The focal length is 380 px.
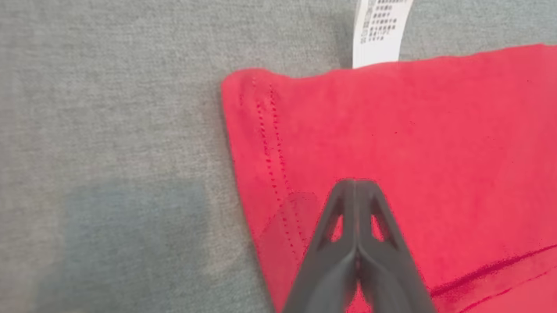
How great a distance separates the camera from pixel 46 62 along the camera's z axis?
132 mm

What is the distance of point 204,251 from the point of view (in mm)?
136

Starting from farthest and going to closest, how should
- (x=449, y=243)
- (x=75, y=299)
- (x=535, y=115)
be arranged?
(x=535, y=115) → (x=449, y=243) → (x=75, y=299)

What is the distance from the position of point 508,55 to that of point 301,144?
12.1 centimetres

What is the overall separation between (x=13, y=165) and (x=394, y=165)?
0.12m

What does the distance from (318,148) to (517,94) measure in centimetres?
11.3

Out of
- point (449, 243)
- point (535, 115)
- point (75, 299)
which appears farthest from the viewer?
point (535, 115)

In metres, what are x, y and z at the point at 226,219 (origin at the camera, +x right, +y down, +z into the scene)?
(-0.017, 0.022, 0.140)

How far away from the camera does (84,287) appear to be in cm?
12.6

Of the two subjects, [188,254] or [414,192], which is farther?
[414,192]

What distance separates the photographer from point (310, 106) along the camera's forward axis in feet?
0.47

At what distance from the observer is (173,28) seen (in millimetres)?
145

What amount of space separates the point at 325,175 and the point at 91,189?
0.07 meters

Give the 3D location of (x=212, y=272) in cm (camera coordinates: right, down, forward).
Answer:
(-2.1, 3.8, 13.6)

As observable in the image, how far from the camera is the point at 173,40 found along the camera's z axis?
144 millimetres

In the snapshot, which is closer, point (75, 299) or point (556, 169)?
point (75, 299)

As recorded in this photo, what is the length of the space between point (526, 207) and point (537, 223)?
0.035 feet

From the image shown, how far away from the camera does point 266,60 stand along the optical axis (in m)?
0.15

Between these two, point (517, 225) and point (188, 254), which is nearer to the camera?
point (188, 254)

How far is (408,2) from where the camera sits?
146mm

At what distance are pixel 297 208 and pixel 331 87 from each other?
47 mm

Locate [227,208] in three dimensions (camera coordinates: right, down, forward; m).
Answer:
(-0.016, 0.018, 0.140)

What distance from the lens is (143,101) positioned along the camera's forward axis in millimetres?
138
